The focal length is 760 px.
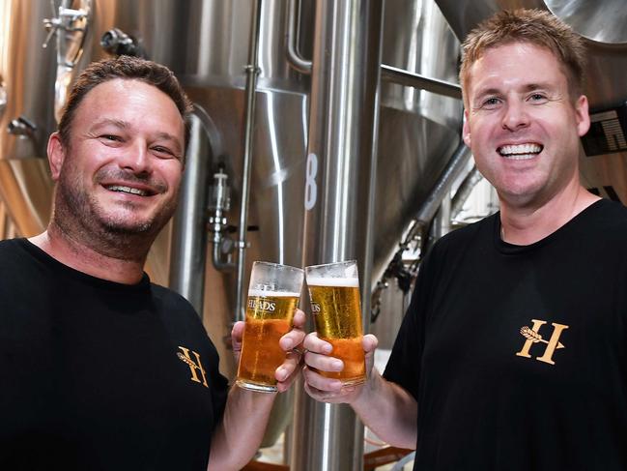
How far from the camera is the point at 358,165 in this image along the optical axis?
198 cm

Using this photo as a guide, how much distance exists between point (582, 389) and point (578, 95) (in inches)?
20.5

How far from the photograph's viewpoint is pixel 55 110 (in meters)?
3.00

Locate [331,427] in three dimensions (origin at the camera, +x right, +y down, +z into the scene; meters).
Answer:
(0.05, 0.49, 1.95)

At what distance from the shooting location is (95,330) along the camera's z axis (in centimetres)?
122

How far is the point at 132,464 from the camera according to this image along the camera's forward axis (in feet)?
3.88

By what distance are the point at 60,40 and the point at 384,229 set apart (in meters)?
1.48

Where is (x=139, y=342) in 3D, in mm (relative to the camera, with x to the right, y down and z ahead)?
(-290, 179, 1268)

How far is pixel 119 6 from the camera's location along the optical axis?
2.77 meters

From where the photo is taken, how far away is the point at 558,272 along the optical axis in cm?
121

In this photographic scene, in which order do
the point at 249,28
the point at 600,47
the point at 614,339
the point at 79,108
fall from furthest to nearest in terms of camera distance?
the point at 249,28
the point at 600,47
the point at 79,108
the point at 614,339

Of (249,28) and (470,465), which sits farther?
(249,28)

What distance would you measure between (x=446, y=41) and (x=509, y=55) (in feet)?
5.69

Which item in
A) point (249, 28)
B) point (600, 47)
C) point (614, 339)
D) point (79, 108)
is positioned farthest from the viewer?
point (249, 28)

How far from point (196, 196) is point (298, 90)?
0.53 m

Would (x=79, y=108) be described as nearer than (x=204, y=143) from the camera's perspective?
Yes

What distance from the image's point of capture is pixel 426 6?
9.50 feet

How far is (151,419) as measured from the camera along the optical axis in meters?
1.22

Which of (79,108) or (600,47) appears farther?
(600,47)

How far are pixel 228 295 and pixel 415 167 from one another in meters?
0.93

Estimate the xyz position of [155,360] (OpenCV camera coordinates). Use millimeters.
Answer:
(-265, 209, 1272)

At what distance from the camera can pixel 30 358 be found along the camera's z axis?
3.76 feet

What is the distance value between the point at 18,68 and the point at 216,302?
1320 millimetres
